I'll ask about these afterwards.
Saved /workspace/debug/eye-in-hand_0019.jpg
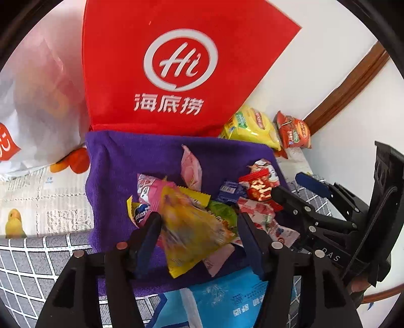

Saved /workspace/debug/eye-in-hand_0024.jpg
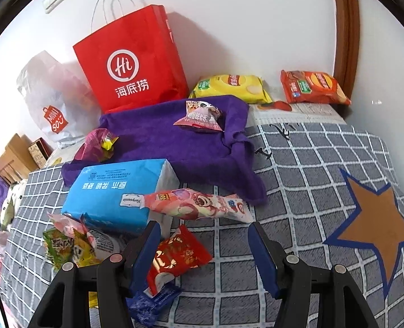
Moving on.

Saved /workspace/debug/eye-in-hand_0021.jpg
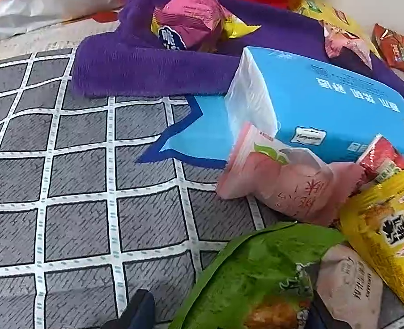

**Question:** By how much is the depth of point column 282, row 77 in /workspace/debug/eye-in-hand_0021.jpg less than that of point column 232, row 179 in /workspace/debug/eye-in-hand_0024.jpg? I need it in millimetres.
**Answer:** 55

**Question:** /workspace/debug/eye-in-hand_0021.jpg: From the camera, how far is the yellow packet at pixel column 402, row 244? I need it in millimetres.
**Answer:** 113

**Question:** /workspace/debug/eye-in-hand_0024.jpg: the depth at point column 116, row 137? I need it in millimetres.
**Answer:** 300

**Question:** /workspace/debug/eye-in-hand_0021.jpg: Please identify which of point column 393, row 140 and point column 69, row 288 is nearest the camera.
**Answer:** point column 69, row 288

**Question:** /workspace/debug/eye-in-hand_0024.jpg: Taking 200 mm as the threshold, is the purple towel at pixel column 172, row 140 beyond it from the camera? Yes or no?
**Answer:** yes

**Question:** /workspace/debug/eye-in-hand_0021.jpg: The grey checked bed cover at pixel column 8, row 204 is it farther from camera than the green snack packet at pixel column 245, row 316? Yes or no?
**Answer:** yes

